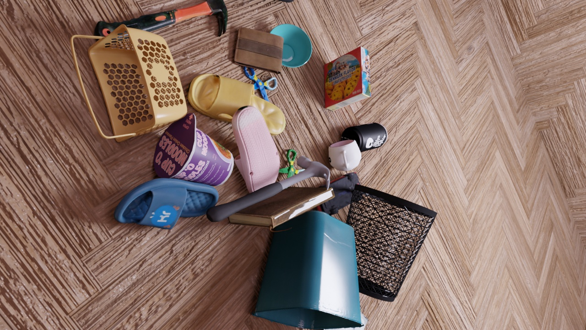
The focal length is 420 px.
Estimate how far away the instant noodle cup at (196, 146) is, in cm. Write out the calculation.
Edge pixels: (153, 160), (233, 159)
Real span parallel to the image plane ≈ 16.2 cm
Apparent span = √((233 − 153)² + (160 − 159)²) = 80 px
Depth = focal length × real span ÷ apparent span = 420 × 16.2 ÷ 80 = 85.0 cm
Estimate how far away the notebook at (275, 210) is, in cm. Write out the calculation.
Edge pixels: (228, 219), (332, 189)
Real span parallel to the image plane ≈ 24.0 cm
Apparent span = √((332 − 228)² + (219 − 189)²) = 108 px
Depth = focal length × real span ÷ apparent span = 420 × 24.0 ÷ 108 = 93.3 cm
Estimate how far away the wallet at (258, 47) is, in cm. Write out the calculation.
Edge pixels: (235, 44), (282, 55)
Real span parallel to the image plane ≈ 11.9 cm
Apparent span = √((282 − 235)² + (55 − 44)²) = 48 px
Depth = focal length × real span ÷ apparent span = 420 × 11.9 ÷ 48 = 104.1 cm
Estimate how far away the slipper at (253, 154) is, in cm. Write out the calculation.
Edge pixels: (237, 110), (269, 184)
Real span parallel to the image plane ≈ 18.2 cm
Apparent span = √((269 − 237)² + (184 − 110)²) = 81 px
Depth = focal length × real span ÷ apparent span = 420 × 18.2 ÷ 81 = 94.4 cm
